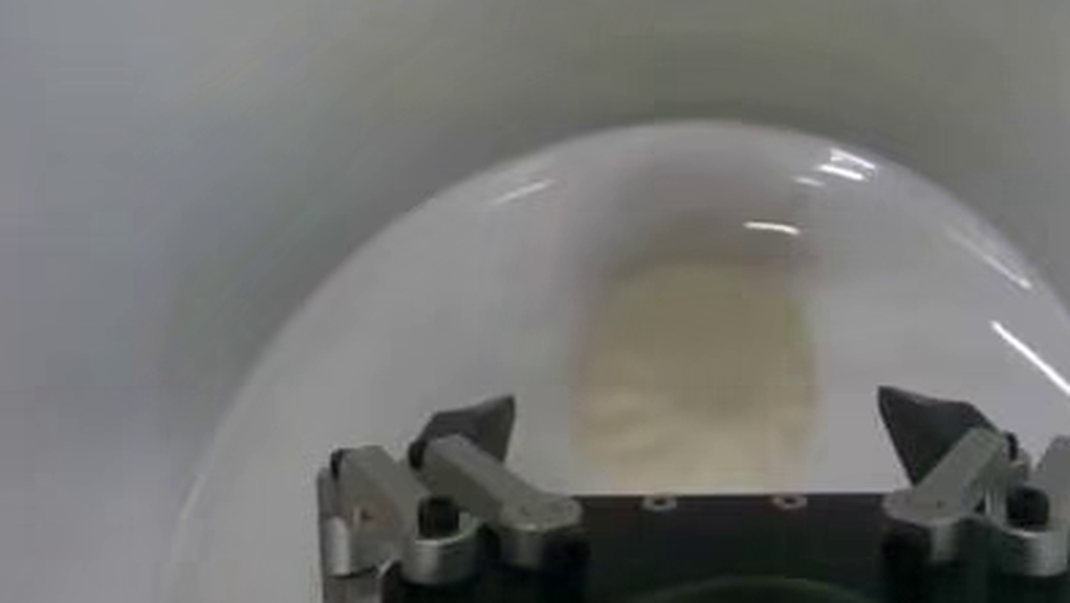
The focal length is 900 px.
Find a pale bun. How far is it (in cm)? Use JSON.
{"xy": [696, 365], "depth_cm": 29.1}
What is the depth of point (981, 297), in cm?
29.7
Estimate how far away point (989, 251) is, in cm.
29.3
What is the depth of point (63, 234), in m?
0.263
